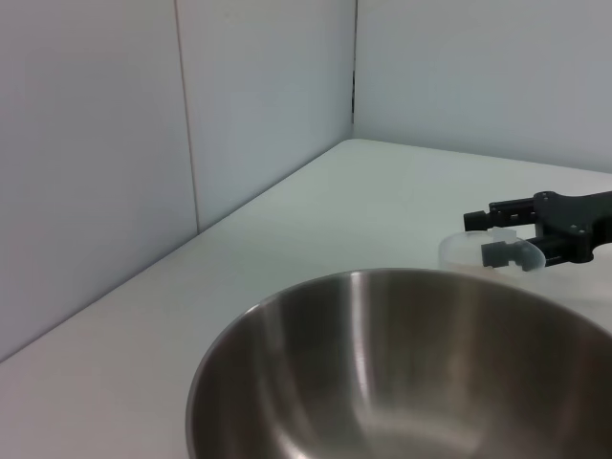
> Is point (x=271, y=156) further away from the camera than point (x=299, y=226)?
Yes.
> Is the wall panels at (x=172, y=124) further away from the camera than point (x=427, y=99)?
No.
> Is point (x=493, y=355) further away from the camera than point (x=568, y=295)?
No.
